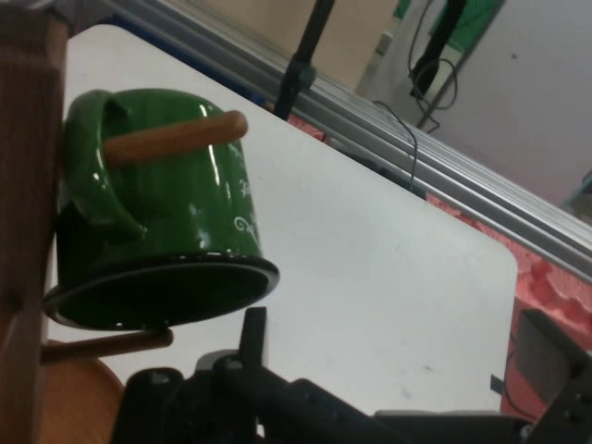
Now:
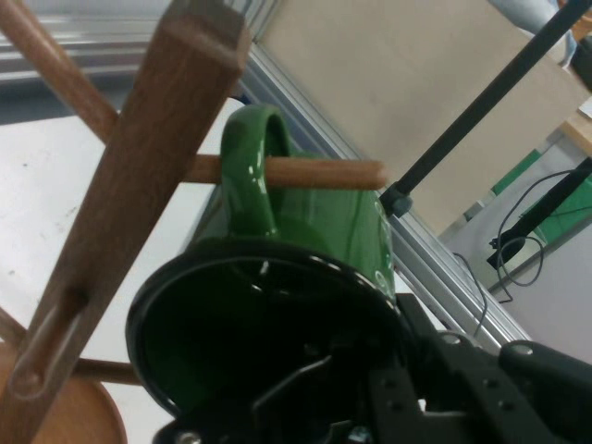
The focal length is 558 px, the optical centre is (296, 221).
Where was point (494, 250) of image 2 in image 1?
[412, 83]
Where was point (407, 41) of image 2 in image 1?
out of view
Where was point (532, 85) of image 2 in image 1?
out of view
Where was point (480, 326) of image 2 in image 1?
[416, 160]
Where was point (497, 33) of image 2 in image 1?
out of view
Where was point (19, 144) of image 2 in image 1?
out of view
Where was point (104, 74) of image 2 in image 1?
out of view
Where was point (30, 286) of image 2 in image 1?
out of view
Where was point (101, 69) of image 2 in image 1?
out of view
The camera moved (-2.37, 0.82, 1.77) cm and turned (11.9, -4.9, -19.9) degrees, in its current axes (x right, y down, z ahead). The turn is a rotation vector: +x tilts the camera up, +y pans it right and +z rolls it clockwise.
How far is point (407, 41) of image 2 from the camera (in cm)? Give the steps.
In image 1: out of view, so can't triangulate
Depth by eye ≈ 86.2 cm
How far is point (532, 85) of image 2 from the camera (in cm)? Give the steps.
In image 1: out of view, so can't triangulate
Depth by eye ≈ 76.7 cm
